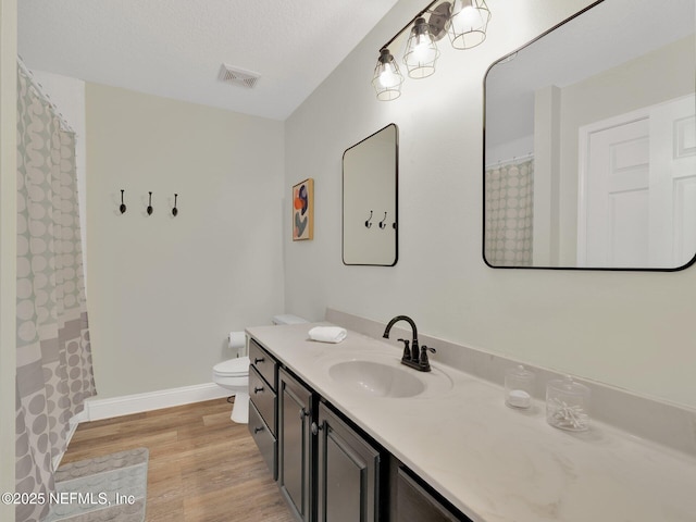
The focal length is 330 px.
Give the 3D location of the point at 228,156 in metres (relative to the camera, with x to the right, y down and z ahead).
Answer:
(-1.04, -0.91, 2.89)

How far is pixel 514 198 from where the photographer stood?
1101mm

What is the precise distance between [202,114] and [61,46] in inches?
36.8

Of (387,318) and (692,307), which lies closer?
(692,307)

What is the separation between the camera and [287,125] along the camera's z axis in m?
3.05

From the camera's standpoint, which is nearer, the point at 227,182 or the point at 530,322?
the point at 530,322

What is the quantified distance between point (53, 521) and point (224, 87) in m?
2.71

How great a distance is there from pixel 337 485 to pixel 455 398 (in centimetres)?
45

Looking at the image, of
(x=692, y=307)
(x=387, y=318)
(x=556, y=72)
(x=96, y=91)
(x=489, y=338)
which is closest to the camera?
(x=692, y=307)

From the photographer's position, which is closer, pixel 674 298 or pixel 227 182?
pixel 674 298

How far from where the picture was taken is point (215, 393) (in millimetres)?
2867

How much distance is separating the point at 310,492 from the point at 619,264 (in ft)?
4.07

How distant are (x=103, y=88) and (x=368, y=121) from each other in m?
2.06

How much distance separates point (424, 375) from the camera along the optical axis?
1.22 metres

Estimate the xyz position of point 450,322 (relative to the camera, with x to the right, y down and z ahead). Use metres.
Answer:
(0.42, 0.25, 1.35)

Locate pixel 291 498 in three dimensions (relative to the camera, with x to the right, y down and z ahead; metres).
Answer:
(-0.24, 1.00, 1.40)

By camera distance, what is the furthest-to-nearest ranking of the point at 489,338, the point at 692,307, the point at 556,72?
the point at 489,338 > the point at 556,72 > the point at 692,307

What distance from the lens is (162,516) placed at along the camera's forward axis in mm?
1566

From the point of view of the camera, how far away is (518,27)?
110cm

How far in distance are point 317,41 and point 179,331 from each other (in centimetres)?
236

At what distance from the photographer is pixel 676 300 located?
0.77m

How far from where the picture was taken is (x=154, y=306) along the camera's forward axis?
2645 millimetres

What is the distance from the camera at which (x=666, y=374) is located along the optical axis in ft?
2.57
